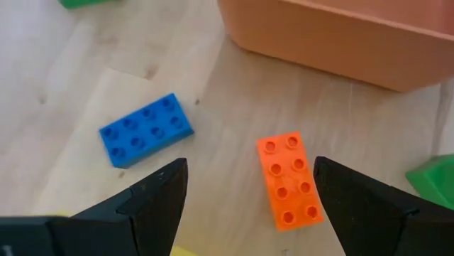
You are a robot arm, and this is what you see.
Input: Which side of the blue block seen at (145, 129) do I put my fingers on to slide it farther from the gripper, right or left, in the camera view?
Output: right
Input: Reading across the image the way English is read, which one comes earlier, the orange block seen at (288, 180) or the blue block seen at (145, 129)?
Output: the blue block
